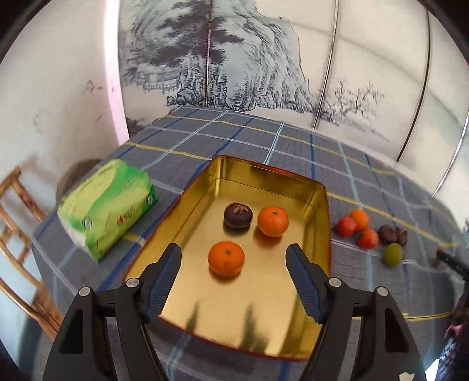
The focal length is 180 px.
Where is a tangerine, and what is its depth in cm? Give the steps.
Position in the image: (272, 219)
Opposite edges: (257, 221), (288, 221)
Span in the image = 288 - 257 = 31 px
True span ≈ 3.9 cm
Distance = focal length * true span / span in the image = 180 * 3.9 / 31 = 22.6 cm
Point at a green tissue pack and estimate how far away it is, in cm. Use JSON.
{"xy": [108, 202], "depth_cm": 18.2}
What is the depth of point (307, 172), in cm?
35.9
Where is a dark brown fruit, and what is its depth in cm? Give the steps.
Position in the image: (238, 214)
Opposite edges: (224, 211), (251, 220)
Span in the image = sqrt((251 - 224)^2 + (220 - 211)^2) = 28 px
True span ≈ 3.7 cm
Distance = focal length * true span / span in the image = 180 * 3.7 / 28 = 23.8 cm
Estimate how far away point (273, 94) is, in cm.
64.6
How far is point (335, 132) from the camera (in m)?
0.678
